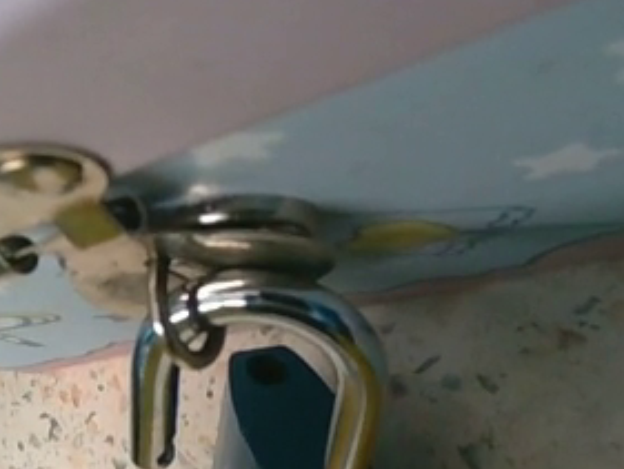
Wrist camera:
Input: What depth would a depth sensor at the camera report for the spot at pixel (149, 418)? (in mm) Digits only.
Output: 69
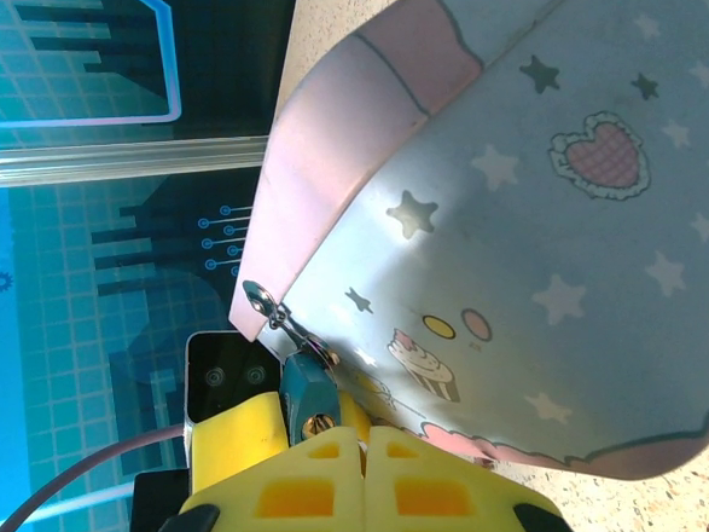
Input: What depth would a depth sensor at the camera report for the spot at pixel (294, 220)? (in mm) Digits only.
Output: 82
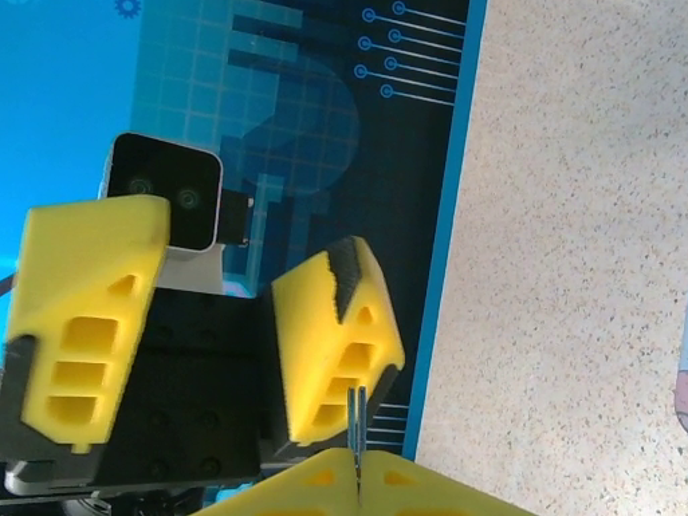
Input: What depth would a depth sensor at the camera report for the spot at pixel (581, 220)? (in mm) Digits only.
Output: 405
